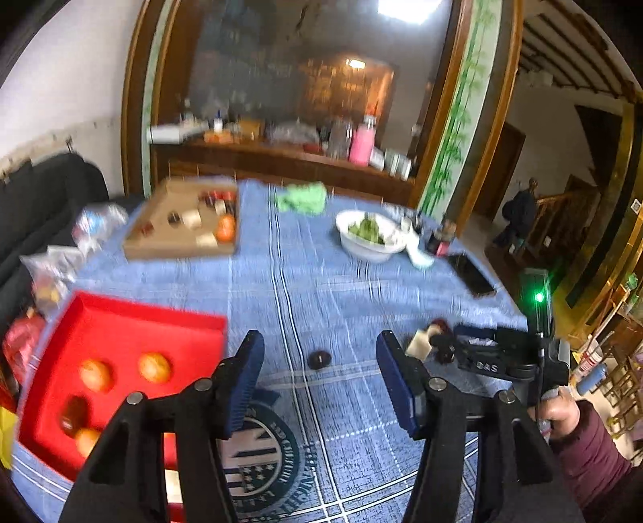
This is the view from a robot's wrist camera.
Determine the distance from the point at column 261, row 246 to the point at column 373, row 213. (Unit: m)
0.380
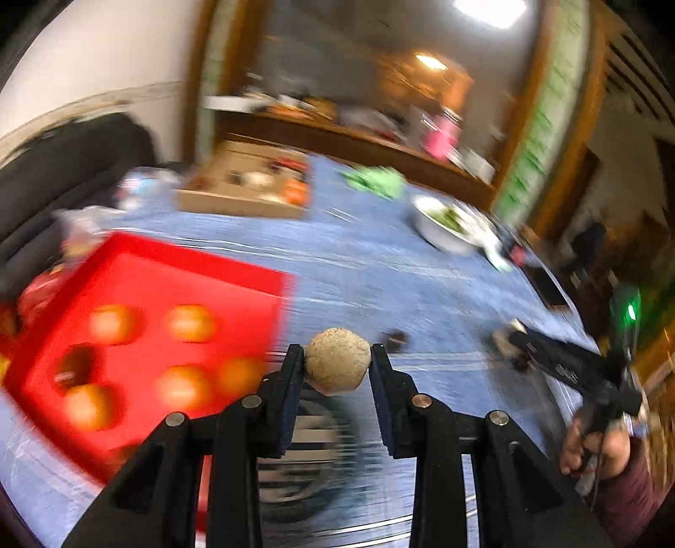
Determine the distance from the point at column 144, row 145 to the point at column 466, row 265. (Unit: m)
1.306
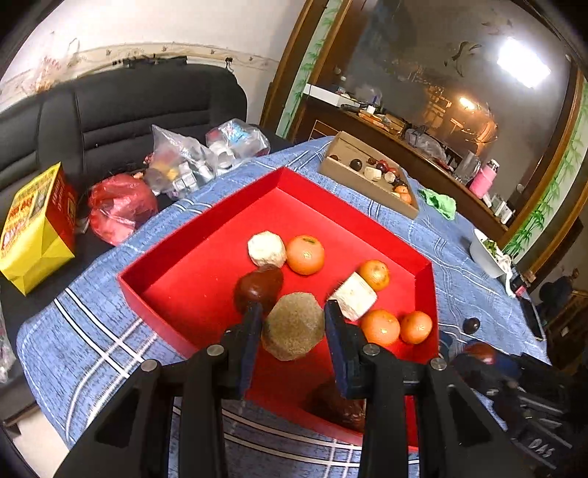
Determine the distance from the point at column 463, row 206 to the point at column 280, row 82. (Unit: m)
1.190
